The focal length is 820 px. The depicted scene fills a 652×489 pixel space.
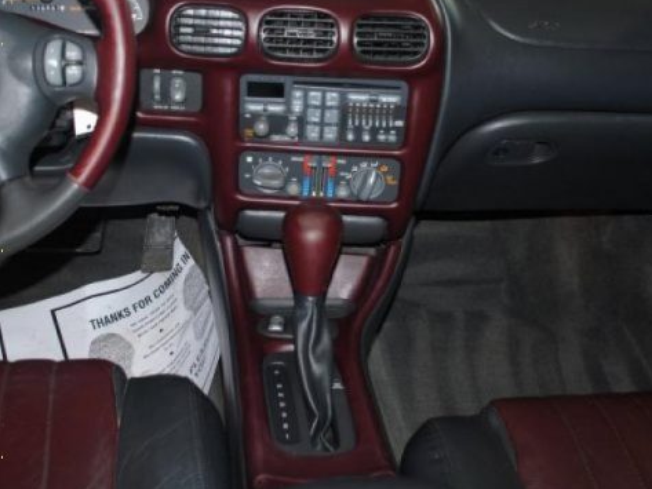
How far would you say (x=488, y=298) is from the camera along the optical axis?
2.50 metres

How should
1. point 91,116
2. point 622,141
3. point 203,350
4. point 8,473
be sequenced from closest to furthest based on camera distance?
point 8,473
point 91,116
point 622,141
point 203,350

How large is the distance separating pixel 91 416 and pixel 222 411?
750 millimetres

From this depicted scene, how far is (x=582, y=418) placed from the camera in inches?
61.0

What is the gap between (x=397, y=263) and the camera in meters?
1.99

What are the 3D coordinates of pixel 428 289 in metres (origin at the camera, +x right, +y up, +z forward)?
(0.30, -0.13, 2.49)

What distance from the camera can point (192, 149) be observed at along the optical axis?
5.89 ft

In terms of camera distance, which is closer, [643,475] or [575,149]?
[643,475]

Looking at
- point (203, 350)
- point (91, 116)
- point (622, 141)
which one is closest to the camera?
point (91, 116)

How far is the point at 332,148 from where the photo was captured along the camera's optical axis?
5.70 feet

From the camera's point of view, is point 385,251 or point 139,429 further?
point 385,251

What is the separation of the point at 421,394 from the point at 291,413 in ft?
2.14

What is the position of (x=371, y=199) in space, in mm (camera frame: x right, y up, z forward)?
(99, 101, 1817)

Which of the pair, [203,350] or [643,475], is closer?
[643,475]

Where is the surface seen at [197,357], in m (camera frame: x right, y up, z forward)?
(-0.35, -0.31, 2.24)

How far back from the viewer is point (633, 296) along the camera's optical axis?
8.19 ft

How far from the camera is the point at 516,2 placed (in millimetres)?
1741

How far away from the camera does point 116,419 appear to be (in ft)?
4.55

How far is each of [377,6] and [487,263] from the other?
112 centimetres

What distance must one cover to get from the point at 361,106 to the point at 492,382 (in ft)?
3.26

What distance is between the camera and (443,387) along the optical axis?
2.29m

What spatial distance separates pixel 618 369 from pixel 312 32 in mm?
1399

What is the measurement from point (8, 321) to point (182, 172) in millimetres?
748
